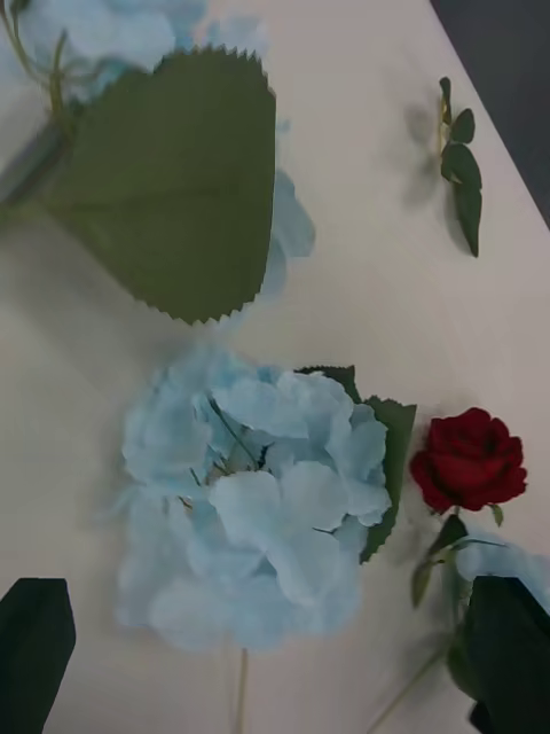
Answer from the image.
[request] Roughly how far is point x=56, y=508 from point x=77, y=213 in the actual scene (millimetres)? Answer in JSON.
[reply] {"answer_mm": 155}
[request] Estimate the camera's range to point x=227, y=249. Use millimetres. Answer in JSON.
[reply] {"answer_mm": 146}
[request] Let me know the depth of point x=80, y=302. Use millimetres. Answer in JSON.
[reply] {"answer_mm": 233}
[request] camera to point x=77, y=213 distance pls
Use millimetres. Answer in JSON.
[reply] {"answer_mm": 166}
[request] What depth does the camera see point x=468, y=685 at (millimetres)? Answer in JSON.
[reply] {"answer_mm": 439}
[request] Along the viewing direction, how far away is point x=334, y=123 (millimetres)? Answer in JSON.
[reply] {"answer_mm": 313}
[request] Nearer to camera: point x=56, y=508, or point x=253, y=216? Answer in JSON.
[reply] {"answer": "point x=253, y=216"}
